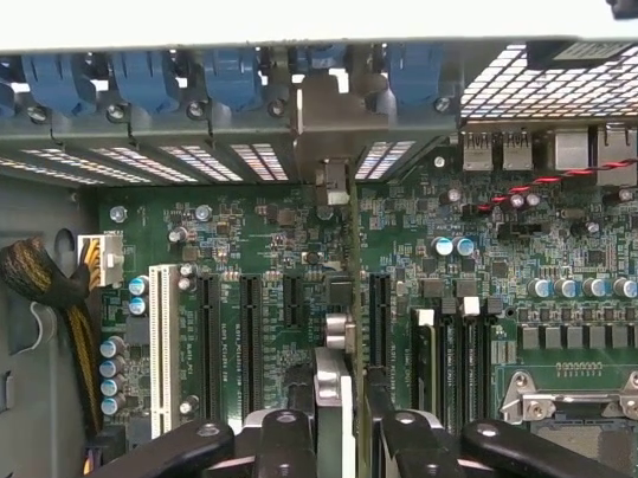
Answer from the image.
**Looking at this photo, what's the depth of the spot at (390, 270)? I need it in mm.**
224 mm

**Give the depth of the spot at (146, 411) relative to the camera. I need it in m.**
0.223 m

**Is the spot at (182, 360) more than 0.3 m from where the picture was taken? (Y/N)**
N

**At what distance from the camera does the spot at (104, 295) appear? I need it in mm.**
224 mm

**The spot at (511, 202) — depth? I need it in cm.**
21.5 cm

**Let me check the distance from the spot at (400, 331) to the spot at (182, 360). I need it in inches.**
4.1 in

